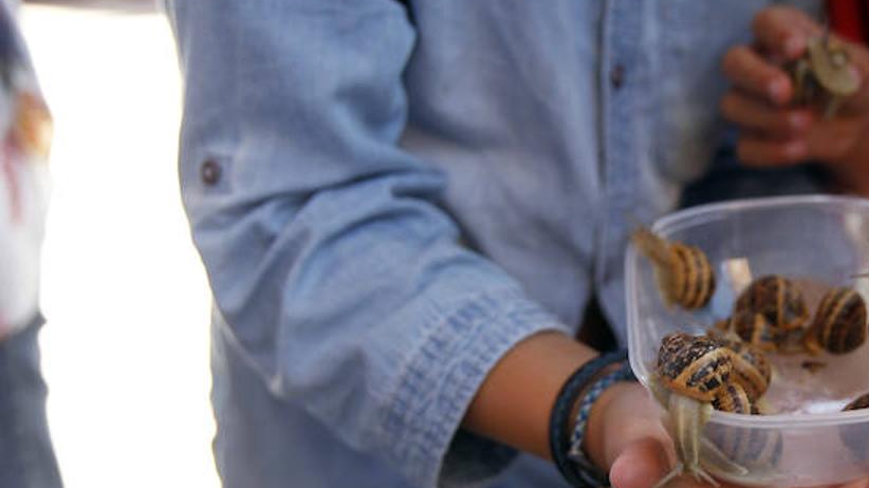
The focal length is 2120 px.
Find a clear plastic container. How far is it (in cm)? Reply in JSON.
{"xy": [806, 378], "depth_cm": 82.9}
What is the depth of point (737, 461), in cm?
73.2
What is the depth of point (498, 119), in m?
0.804
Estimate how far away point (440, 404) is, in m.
0.762
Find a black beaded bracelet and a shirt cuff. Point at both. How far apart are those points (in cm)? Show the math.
Black beaded bracelet: at (579, 418), depth ≈ 75.4 cm
Shirt cuff: at (454, 393), depth ≈ 76.3 cm
Offset in the image plane ≈ 4.7 cm
Depth offset = 76.3 − 75.4 = 0.9 cm
Total distance = √(offset in the image plane² + depth offset²) = √(4.7² + 0.9²) = 4.8 cm
